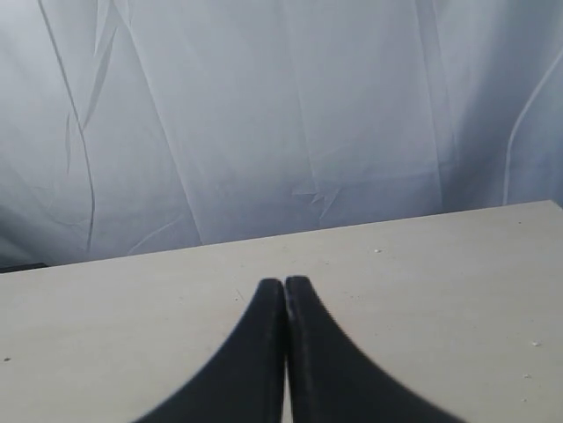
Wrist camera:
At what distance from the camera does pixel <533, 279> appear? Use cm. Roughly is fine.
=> Approximately 54 cm.
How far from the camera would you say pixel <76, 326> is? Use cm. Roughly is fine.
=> Approximately 59 cm.
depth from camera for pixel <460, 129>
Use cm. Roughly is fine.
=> Approximately 76 cm.
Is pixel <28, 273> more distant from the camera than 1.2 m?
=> No.
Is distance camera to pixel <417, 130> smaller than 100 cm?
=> Yes.
